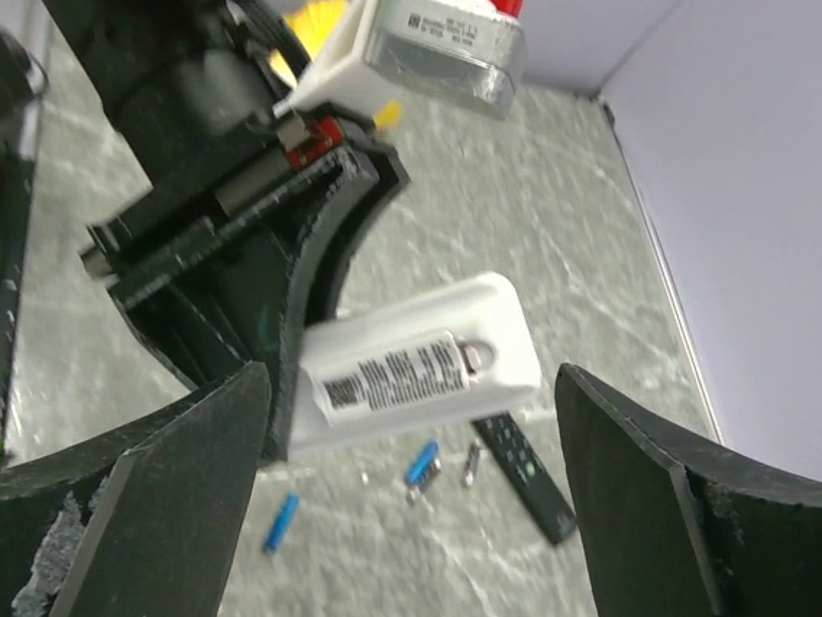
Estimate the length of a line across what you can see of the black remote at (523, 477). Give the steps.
Physical size ~ 3.7 cm
Edge pixels: (512, 485), (543, 465)
Apparent size = sqrt((543 - 512)**2 + (485 - 465)**2) = 37 px
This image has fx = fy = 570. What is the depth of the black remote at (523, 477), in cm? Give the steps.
Depth = focal length * physical size / apparent size = 570 * 3.7 / 37 = 57.0 cm
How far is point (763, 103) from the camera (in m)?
0.680
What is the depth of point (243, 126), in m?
0.171
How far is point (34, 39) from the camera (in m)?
0.506
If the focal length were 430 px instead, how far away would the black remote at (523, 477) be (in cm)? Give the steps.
Depth = focal length * physical size / apparent size = 430 * 3.7 / 37 = 43.0 cm
